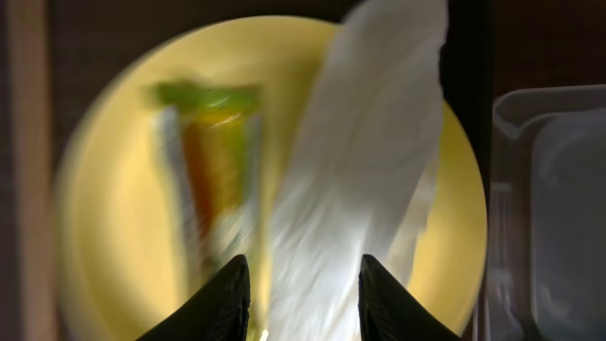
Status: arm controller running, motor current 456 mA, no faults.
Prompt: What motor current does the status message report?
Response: The reported motor current is 456 mA.

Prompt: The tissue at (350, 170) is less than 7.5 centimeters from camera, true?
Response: no

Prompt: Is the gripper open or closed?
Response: Open, with a gap between fingers

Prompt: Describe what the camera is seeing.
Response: Two dark gripper fingers reach in from the bottom, over a round yellow plate or dish on a dark surface. On it are a long whitish item and a smaller piece with green and orange colouring. Part of a see-through container shows on the right, and the picture is blurry.

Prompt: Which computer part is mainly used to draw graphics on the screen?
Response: The graphics card (GPU)

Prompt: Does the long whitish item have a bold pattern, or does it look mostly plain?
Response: Mostly plain

